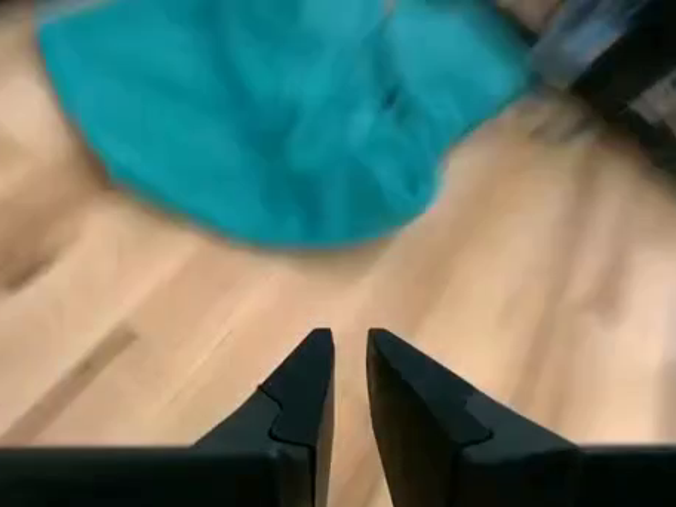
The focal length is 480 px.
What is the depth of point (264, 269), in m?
0.247
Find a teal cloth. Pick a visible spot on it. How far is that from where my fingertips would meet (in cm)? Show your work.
Where the fingertips would meet: at (355, 355), depth ~ 11.0 cm
Teal cloth: at (272, 111), depth ~ 27.9 cm
Ahead = object depth - fingertip depth = 27.9 - 11.0 = 16.9 cm
Right of the fingertips ~ -3.3 cm
Down from the fingertips ~ -11.2 cm
Total distance = sqrt(ahead**2 + right**2 + down**2) = sqrt(16.9**2 + (-3.3)**2 + (-11.2)**2) = 20.5 cm
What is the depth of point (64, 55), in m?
0.258
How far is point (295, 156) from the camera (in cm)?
27.1
